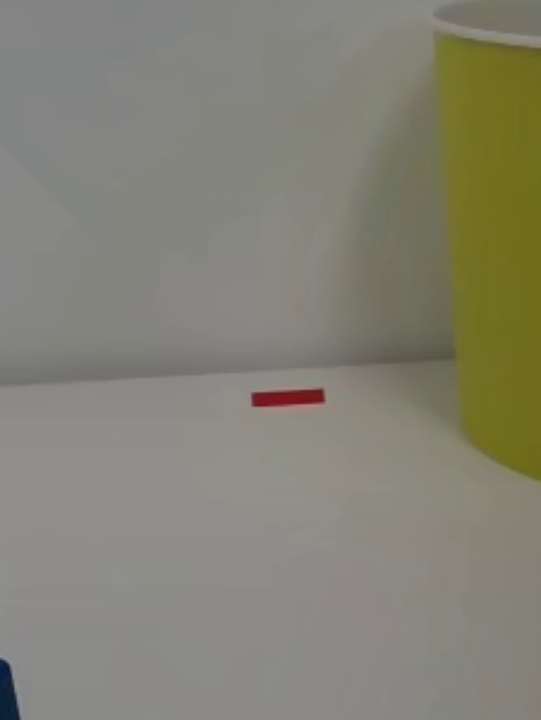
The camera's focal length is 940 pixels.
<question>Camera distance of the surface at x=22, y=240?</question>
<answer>About 60.8 cm</answer>
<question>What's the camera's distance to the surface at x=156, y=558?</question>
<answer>About 46.7 cm</answer>
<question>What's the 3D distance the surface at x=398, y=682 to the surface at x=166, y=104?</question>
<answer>About 35.9 cm</answer>
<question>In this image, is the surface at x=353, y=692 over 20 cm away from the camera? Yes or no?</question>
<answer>Yes</answer>
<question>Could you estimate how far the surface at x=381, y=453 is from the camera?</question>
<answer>About 53.5 cm</answer>
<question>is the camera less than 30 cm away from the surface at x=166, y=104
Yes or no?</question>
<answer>No</answer>
